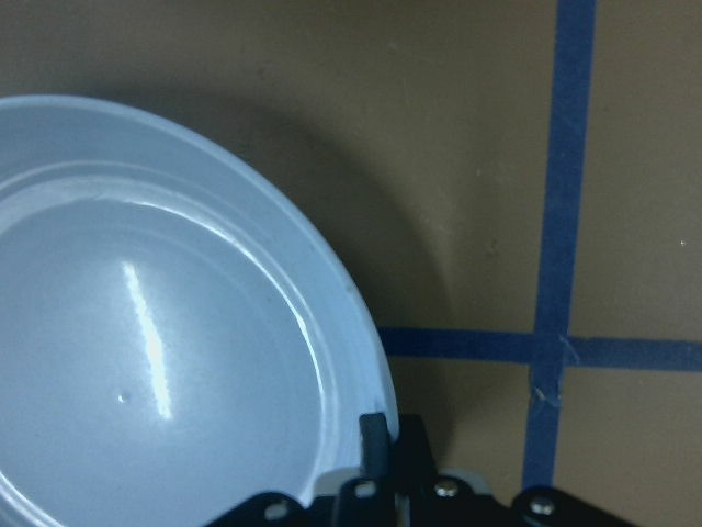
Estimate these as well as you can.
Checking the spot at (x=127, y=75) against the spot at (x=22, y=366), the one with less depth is the spot at (x=127, y=75).
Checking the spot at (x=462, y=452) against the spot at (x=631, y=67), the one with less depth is the spot at (x=631, y=67).
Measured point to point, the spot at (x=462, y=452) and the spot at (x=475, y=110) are 11 cm apart.
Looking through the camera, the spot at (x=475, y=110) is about 14 cm away.
